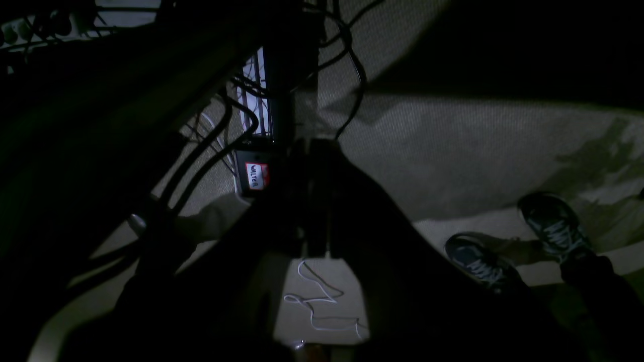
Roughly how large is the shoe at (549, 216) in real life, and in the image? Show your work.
Actual span ≈ 20.5 cm
Edge pixels: (533, 193), (578, 259)
Span in pixels = √((578 - 533)² + (259 - 193)²) = 80 px
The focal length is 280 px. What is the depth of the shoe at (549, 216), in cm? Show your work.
Distance from the camera = focal length × actual span / span in pixels = 280 × 20.5 / 80 = 71.8 cm
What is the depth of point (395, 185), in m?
0.717
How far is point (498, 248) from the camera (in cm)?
86.8
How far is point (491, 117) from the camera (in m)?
0.597
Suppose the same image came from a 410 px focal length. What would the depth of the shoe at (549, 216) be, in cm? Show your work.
Distance from the camera = focal length × actual span / span in pixels = 410 × 20.5 / 80 = 105.1 cm
